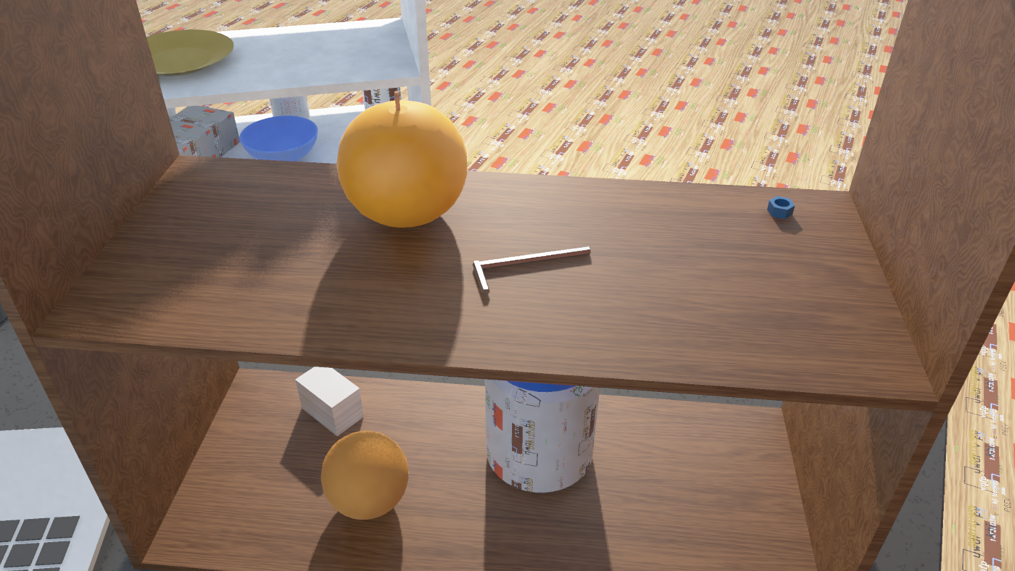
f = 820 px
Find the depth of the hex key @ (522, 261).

About 44.0 cm

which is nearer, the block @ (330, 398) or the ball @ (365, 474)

The ball

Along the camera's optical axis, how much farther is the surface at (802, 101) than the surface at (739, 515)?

About 244.3 cm

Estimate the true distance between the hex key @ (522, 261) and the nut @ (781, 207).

About 15.8 cm

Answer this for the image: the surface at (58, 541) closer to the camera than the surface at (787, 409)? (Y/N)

Y

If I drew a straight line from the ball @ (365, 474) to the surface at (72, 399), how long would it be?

About 17.1 cm

